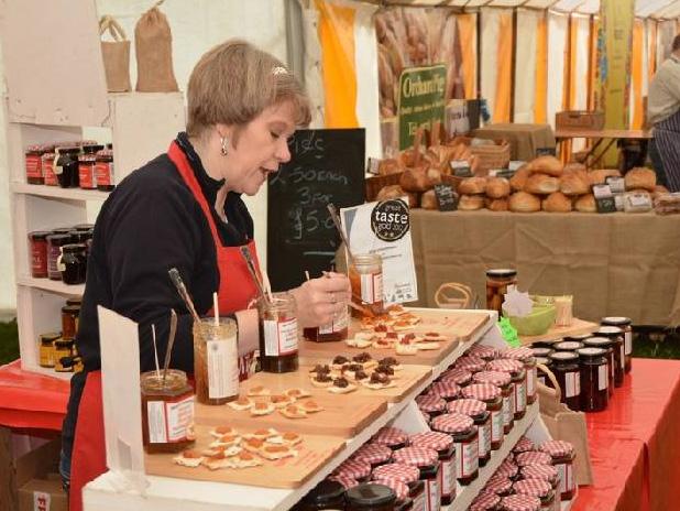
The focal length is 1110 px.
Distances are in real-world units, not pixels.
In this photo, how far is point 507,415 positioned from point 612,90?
37.1 feet

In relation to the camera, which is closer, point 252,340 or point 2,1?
point 252,340

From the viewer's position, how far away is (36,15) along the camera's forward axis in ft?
12.1

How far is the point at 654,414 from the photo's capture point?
378 cm

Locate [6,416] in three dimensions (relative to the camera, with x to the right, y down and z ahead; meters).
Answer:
(-1.12, 0.54, 3.72)

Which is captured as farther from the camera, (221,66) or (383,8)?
(383,8)

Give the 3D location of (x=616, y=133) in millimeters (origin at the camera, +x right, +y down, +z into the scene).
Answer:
(3123, -1372, 12500)

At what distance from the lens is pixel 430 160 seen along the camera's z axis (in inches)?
308

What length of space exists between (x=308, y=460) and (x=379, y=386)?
44cm

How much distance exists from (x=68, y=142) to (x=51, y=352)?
75 centimetres

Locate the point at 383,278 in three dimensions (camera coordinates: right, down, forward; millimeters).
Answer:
(120, 62, 3051)

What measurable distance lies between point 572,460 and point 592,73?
1575 centimetres

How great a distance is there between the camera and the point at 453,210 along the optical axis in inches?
275

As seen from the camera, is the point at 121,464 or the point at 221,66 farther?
the point at 221,66

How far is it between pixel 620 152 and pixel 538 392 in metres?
11.2

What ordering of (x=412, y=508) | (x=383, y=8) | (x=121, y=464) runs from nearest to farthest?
(x=121, y=464)
(x=412, y=508)
(x=383, y=8)

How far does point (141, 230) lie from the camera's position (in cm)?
218

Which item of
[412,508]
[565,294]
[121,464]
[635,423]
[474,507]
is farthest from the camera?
[565,294]

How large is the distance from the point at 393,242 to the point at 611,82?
1086 centimetres

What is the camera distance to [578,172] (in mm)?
6922

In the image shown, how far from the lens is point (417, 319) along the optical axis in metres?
2.86

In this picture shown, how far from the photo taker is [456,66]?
462 inches

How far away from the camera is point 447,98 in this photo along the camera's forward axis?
37.5ft
